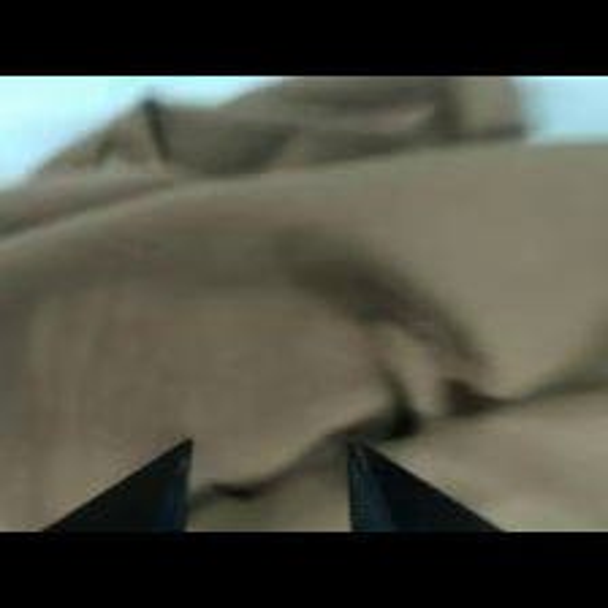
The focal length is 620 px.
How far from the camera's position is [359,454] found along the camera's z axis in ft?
0.597

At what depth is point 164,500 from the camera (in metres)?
0.157

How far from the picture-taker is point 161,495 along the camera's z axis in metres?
0.154

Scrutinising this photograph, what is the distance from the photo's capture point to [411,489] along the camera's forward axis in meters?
0.155

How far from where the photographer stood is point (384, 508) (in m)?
0.158

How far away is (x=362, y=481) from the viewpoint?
0.176 m
